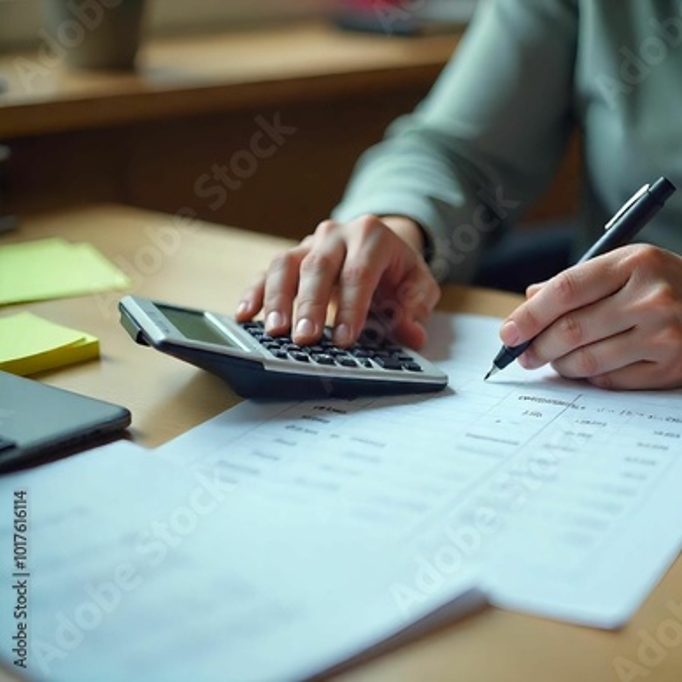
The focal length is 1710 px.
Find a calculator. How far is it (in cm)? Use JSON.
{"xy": [277, 356], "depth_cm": 78.5}
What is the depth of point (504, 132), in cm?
106.2
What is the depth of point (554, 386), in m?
0.802
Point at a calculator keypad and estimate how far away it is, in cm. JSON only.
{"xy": [335, 353], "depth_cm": 81.0}
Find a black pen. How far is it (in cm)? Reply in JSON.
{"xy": [607, 244], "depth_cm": 83.2}
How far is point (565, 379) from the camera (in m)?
0.809
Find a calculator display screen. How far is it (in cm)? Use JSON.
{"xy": [195, 326], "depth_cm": 80.0}
